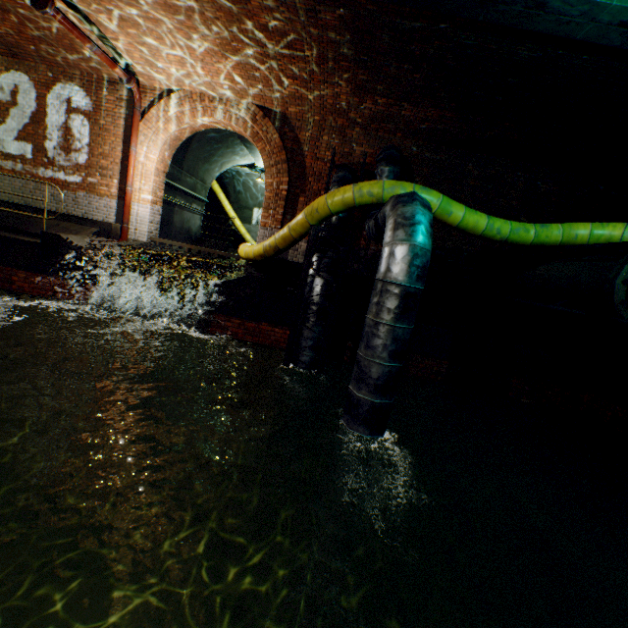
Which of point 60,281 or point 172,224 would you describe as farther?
point 172,224

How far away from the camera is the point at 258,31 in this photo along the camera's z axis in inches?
231

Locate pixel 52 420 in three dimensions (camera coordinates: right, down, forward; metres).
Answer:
(-6.38, 2.60, 7.66)

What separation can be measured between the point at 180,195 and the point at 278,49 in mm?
7068

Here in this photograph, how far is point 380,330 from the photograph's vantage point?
388 cm

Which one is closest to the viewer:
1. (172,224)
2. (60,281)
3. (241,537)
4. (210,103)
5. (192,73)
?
(241,537)

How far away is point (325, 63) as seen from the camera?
639 cm

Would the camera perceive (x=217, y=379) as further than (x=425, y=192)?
Yes

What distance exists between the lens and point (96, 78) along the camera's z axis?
8.45 m

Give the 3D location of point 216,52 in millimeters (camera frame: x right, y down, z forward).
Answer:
(-2107, -5644, 6777)

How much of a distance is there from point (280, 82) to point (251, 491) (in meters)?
9.49

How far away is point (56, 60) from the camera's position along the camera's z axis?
26.9ft

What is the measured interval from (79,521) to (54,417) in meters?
2.76

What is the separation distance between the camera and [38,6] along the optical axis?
5.38 m

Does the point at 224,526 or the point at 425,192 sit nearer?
the point at 425,192

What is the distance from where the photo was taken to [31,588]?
16.3ft

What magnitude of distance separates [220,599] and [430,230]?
22.4ft

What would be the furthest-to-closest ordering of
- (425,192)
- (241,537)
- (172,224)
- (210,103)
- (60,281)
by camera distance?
(172,224) → (210,103) → (60,281) → (241,537) → (425,192)

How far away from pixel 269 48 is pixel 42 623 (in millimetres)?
10388

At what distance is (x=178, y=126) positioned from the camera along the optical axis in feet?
28.1

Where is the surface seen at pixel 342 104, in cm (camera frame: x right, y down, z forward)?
(70, -506, 759)

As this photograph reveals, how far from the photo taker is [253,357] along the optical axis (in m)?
7.15

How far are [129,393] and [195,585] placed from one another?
14.1 ft
